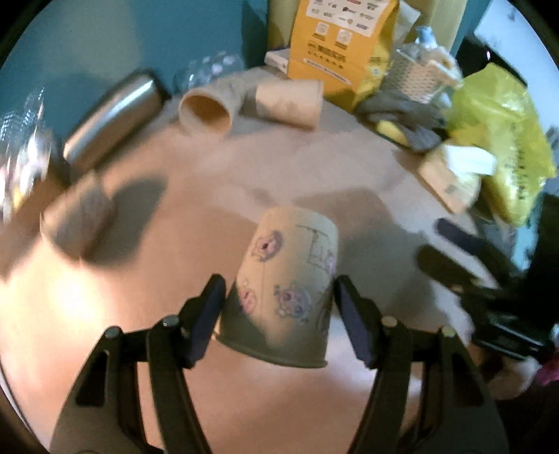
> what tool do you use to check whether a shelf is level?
a spirit level
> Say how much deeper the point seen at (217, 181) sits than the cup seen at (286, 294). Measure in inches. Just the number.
5.5
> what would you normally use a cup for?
holding drinks
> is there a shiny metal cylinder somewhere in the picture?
yes, there is
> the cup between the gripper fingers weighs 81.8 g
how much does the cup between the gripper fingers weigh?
it weighs 81.8 g.
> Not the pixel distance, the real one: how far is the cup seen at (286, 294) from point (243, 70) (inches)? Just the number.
17.2
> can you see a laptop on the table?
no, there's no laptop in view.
